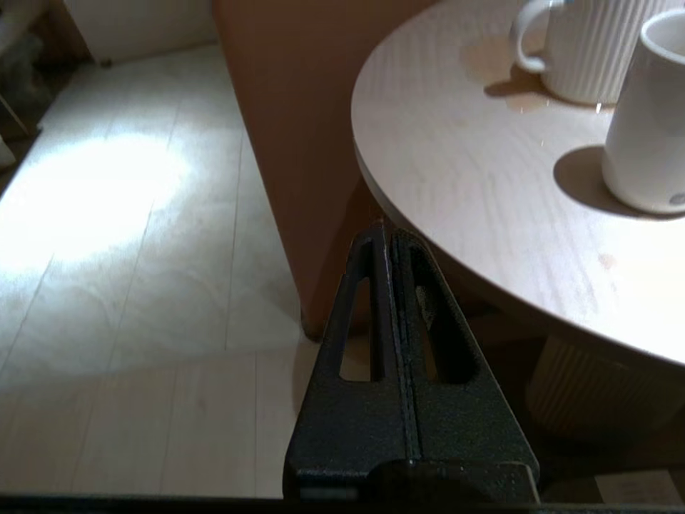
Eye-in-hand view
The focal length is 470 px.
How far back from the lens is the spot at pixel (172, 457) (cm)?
102.9 cm.
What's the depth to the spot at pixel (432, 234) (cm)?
32.9 cm.
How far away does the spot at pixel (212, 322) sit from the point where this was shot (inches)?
49.5 in.
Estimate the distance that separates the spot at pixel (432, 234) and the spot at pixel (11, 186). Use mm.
2007 mm.
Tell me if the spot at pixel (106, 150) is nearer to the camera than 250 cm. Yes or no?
Yes.
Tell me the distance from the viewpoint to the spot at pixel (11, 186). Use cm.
180.1 cm.
